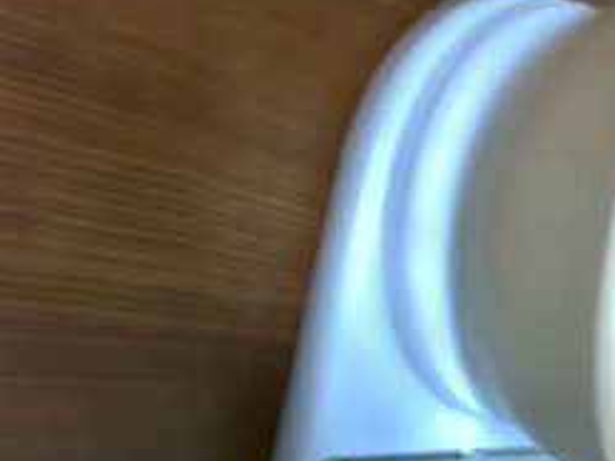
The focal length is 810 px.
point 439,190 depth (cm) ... 22
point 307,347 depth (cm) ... 24
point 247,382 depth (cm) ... 24
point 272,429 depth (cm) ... 25
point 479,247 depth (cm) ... 21
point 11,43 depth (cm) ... 19
